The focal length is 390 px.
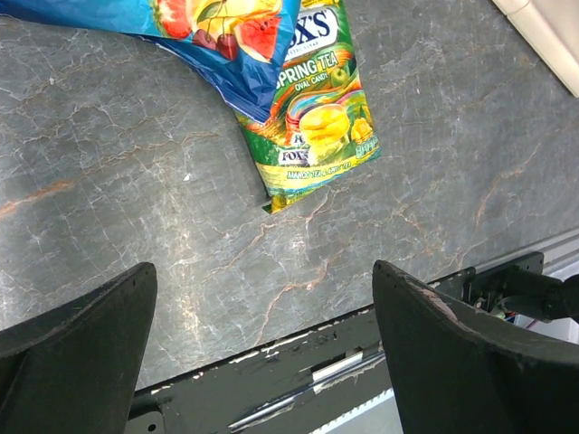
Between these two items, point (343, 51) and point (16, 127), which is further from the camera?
point (343, 51)

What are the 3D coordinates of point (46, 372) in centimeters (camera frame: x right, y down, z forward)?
(-4.6, 3.0, 7.1)

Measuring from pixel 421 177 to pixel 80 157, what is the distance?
1.134 feet

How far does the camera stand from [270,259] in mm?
348

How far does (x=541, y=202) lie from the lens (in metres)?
0.618

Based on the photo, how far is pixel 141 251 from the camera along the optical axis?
28.0cm

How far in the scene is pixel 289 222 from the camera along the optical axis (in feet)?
1.157

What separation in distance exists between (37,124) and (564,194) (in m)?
0.744

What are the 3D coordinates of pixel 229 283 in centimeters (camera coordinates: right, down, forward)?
(-5.1, 5.6, 32.7)

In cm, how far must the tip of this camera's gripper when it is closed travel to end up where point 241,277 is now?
19.0

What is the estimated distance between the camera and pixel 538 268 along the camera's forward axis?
630 mm

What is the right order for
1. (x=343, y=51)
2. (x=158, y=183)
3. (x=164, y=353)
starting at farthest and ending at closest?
(x=343, y=51) > (x=164, y=353) > (x=158, y=183)

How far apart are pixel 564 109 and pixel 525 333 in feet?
2.182

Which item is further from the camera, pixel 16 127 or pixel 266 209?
pixel 266 209

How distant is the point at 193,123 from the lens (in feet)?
0.941

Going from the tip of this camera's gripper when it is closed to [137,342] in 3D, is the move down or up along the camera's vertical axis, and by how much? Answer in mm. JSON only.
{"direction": "down", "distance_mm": 21}

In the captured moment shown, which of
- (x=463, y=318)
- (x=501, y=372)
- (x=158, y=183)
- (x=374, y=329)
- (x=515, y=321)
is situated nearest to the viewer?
(x=501, y=372)

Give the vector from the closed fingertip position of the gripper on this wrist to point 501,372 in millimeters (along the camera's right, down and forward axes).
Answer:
(46, 7, -81)

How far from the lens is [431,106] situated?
43.6 centimetres

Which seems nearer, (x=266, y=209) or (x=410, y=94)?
(x=266, y=209)

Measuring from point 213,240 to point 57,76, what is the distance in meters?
0.156

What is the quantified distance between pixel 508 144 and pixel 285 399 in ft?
1.426

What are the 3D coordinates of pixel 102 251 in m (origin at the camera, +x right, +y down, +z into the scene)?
(-0.131, 0.024, 0.265)

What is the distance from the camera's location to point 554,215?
65.3cm

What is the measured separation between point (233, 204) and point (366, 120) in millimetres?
142

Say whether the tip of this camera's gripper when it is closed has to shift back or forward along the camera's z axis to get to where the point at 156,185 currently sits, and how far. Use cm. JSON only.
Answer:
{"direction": "forward", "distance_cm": 13.1}

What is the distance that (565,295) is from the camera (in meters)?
0.494
